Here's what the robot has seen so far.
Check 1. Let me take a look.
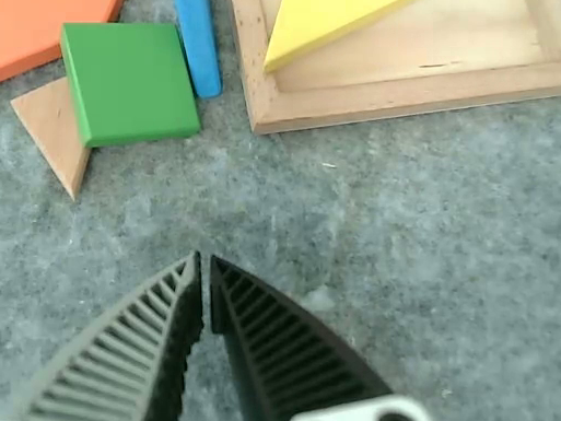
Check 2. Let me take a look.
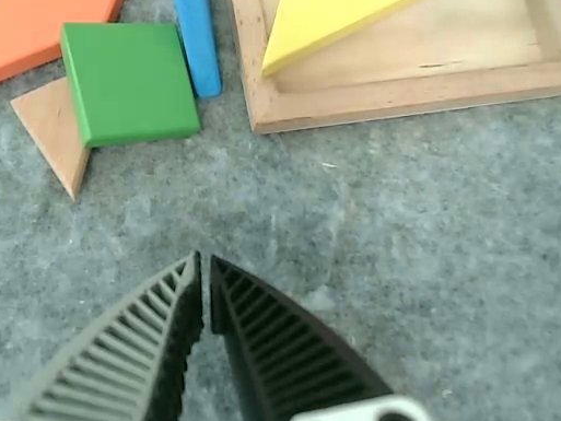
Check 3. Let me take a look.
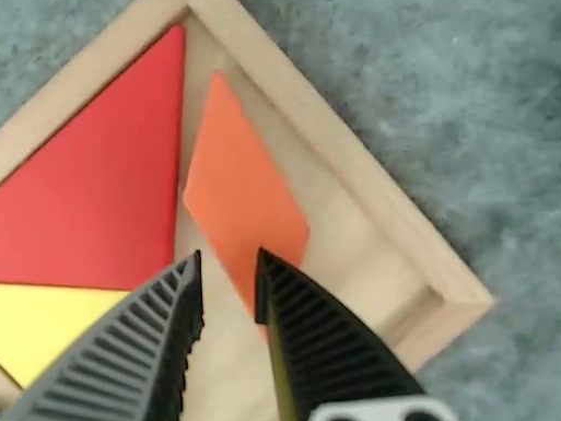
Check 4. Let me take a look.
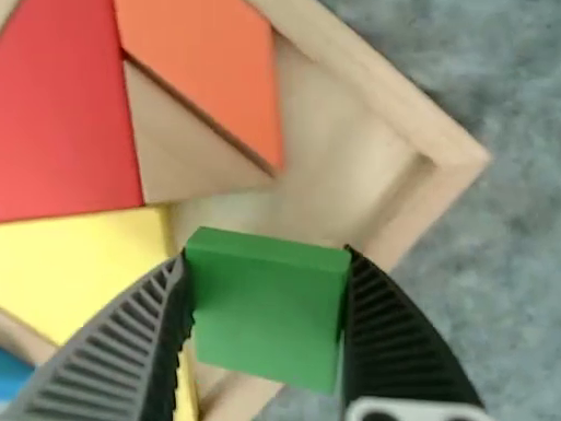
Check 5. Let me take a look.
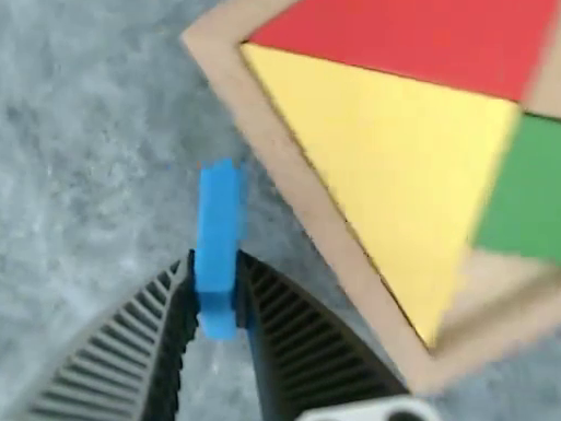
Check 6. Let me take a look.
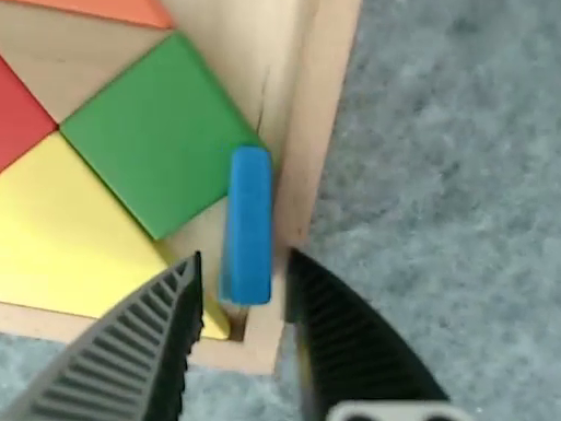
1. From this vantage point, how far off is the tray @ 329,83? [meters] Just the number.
0.101
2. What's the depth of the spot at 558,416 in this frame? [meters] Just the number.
0.152
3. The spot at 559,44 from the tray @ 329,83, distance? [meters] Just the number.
0.044
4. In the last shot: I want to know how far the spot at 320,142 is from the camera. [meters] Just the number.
0.107
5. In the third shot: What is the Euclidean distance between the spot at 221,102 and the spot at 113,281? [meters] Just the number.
0.052
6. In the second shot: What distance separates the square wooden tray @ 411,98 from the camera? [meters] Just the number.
0.165
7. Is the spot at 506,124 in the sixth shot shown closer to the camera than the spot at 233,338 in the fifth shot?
Yes
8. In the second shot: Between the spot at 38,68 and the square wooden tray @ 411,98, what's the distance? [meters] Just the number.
0.119
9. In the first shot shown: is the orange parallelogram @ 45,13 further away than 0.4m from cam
No
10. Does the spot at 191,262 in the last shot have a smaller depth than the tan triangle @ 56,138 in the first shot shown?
Yes
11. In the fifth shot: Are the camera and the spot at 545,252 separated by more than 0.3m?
No
